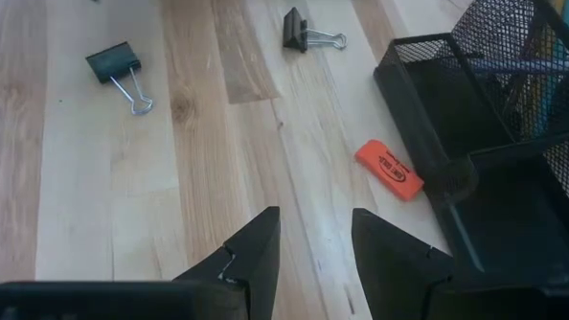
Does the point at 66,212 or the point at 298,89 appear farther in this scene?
the point at 298,89

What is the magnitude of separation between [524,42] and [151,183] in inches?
10.11

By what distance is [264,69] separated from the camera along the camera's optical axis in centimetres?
25.8

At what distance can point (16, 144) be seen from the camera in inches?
8.39

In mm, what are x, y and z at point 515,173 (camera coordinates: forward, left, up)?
(237, -179, -11)

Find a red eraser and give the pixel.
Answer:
(390, 169)

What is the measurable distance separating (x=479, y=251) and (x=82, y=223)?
263 millimetres

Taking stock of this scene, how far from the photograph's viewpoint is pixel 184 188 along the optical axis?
211 mm

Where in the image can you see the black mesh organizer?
(478, 192)

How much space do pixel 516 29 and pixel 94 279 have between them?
0.993ft

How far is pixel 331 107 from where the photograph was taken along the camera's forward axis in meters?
0.25

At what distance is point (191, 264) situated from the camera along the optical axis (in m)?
0.19

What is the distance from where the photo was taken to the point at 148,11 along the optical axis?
0.891 feet

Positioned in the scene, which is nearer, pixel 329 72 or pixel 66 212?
pixel 66 212

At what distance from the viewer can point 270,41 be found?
27.0cm

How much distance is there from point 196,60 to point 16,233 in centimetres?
16.9

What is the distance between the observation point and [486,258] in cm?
20.8

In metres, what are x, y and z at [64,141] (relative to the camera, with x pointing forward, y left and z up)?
(0.217, 0.153, 0.013)
